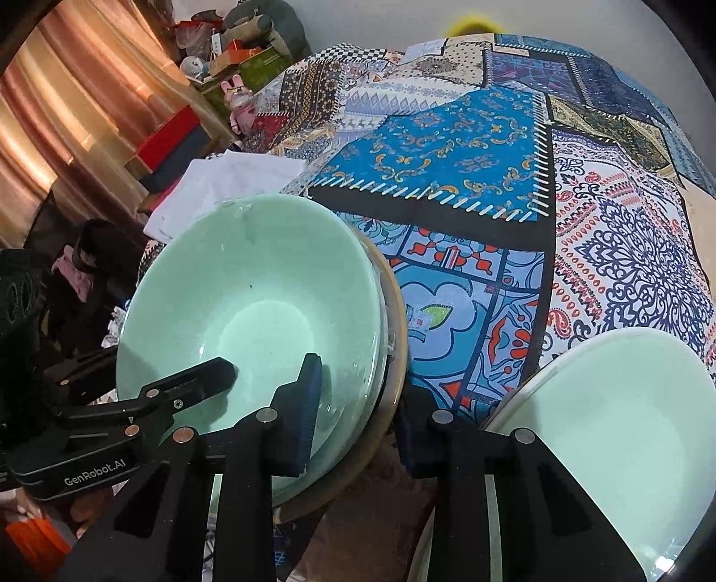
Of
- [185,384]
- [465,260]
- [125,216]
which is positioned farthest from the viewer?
[125,216]

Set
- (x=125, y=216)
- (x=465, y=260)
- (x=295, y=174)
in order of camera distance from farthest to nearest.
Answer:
(x=125, y=216), (x=295, y=174), (x=465, y=260)

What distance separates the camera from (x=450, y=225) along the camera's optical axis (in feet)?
0.583

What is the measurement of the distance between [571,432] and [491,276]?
10.0 centimetres

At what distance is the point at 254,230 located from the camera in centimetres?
14.3

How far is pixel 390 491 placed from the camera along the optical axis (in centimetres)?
11.0

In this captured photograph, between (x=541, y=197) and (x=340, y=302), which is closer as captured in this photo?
(x=340, y=302)

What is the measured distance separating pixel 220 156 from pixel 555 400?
0.804 m

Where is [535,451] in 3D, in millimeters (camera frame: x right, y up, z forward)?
(51, -43, 55)

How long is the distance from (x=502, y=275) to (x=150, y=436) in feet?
0.644

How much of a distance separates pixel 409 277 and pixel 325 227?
72mm

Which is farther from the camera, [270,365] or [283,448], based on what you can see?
[270,365]

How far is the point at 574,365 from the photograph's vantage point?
83 millimetres

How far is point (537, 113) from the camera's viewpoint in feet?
0.676

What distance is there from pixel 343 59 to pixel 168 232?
0.681 m

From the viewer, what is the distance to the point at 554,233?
14.3cm

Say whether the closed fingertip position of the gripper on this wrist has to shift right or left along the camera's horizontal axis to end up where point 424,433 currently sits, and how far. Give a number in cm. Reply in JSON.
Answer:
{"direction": "right", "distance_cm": 2.0}

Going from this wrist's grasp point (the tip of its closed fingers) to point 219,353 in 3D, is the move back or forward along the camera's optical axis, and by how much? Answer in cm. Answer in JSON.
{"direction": "forward", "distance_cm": 2.4}

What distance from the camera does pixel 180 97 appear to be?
1003 millimetres

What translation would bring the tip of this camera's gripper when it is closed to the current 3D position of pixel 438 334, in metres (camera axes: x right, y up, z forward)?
(0.047, 0.016, 0.017)

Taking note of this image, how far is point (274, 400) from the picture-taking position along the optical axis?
0.281 ft

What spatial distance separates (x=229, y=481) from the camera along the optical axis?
1.95 inches

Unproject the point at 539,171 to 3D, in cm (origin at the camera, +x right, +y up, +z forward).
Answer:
(15.7, 10.5, 17.3)

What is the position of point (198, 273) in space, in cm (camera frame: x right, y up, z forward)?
(-9.2, 1.4, 15.0)

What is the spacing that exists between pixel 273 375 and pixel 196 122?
1004mm

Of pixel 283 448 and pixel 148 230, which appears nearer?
pixel 283 448

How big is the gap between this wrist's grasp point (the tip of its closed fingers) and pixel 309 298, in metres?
0.045
